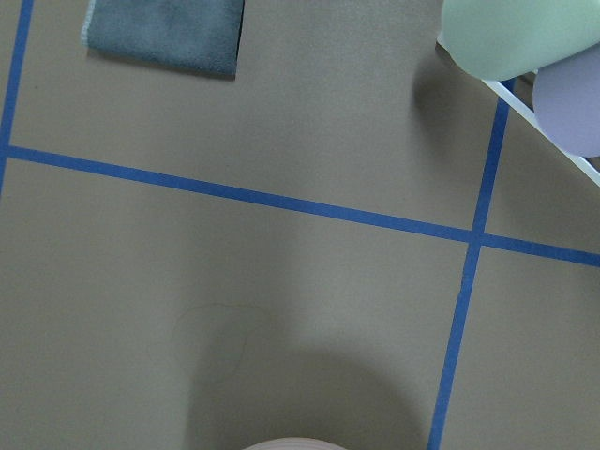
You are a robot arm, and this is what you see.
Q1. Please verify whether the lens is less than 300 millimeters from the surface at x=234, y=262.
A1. No.

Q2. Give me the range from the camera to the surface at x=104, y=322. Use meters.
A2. Roughly 0.364 meters.

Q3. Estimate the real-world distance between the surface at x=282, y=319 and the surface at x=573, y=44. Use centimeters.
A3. Roughly 26.7 centimeters.

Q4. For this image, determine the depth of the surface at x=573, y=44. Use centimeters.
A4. Roughly 22.0 centimeters.

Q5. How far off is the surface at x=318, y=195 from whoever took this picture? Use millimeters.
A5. Roughly 351 millimeters.

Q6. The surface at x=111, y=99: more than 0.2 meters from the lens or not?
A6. Yes.

